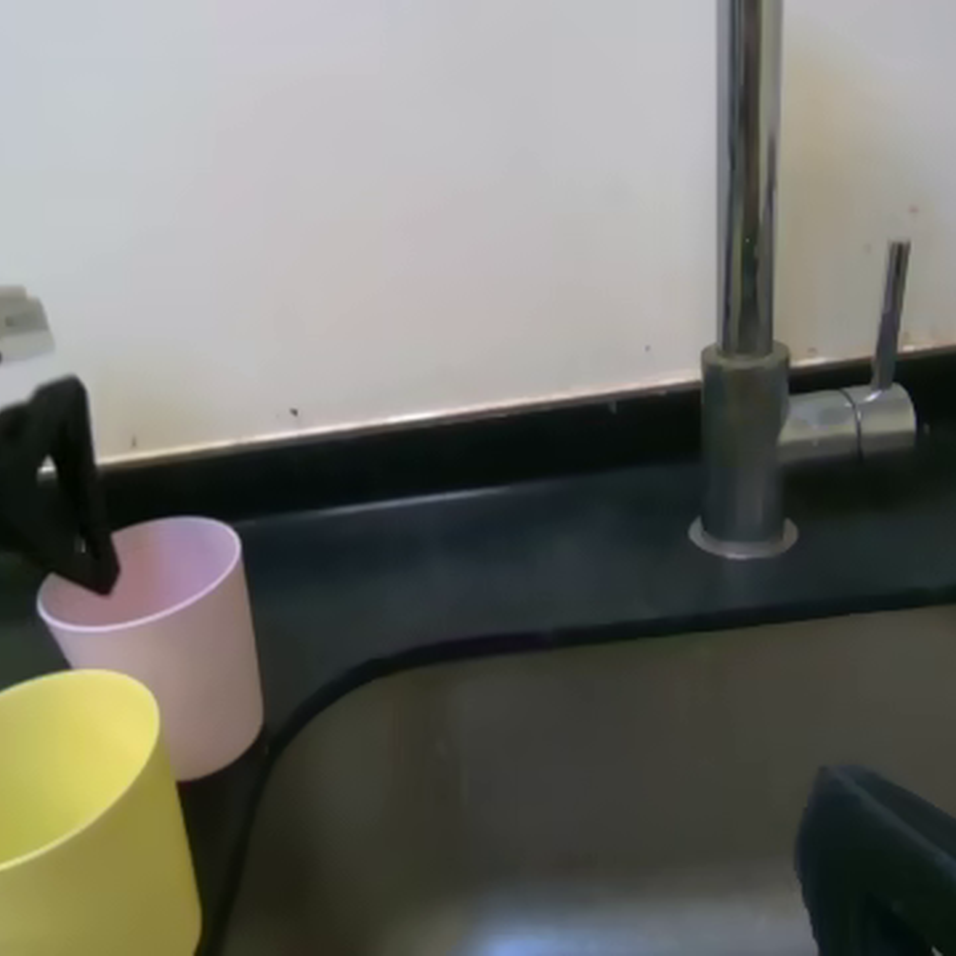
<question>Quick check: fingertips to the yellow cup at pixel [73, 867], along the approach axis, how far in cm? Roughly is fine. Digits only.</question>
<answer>7</answer>
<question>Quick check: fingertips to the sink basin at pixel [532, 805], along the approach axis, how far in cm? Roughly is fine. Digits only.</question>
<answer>18</answer>
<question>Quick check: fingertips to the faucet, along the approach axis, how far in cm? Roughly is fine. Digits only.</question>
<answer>27</answer>
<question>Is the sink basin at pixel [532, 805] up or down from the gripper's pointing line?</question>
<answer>down</answer>
